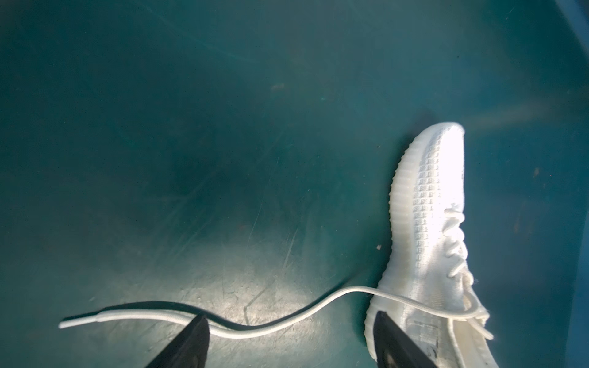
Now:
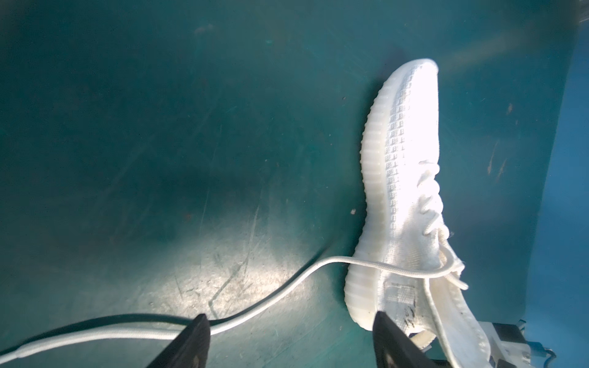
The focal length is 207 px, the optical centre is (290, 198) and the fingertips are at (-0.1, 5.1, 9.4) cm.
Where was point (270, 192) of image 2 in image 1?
[308, 217]
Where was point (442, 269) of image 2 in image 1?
[467, 312]
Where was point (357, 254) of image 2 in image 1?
[381, 288]
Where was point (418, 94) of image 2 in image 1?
[446, 151]
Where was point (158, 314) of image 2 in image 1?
[202, 309]
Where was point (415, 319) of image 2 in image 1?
[437, 360]
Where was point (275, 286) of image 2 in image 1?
[301, 305]
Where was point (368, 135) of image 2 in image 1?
[398, 180]
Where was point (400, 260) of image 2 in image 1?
[424, 299]
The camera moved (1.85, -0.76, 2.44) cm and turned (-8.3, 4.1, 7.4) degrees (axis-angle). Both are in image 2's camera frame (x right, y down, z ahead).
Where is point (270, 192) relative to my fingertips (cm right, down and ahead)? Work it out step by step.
In image 1: (308, 217)
Lens distortion: small
Without the rotation = (308, 217) rotated by (8.3, -4.1, -7.4) degrees = (293, 185)
Parallax in x = 293 − 270 = 23 px
Pixels from centre = 293 − 290 = 3 px
Depth = (focal length × move right − pixels from centre × move ahead) ÷ parallax = (207 × 1.85 − 3 × 2.44) ÷ 23 = (382.95 − 7.32) ÷ 23 = 375.63 ÷ 23 = 16.3 cm
Right of the camera = (x − centre x) × depth ÷ focal length = (270 − 290) × 16.3 ÷ 207 = -1.6 cm
Down from the camera = (y − centre y) × depth ÷ focal length = (192 − 198) × 16.3 ÷ 207 = -0.5 cm
Offset = (right, down, depth) − fingertips = (-1.6, -0.5, 16.3) − (-0.1, 5.1, 9.4) = (-1.5, -5.6, 6.9) cm
Between the fingers? no
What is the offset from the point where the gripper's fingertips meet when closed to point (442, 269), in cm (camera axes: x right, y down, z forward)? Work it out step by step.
In image 1: (467, 312)
Lens distortion: small, but non-square pixels can throw off triangulation
Depth by eye ≈ 14.9 cm
Right of the camera ≈ 11.0 cm
Down from the camera ≈ 4.7 cm
Offset = (right, down, depth) − fingertips = (11.0, 4.7, 14.9) − (-0.1, 5.1, 9.4) = (11.1, -0.4, 5.5) cm
Between the fingers? no
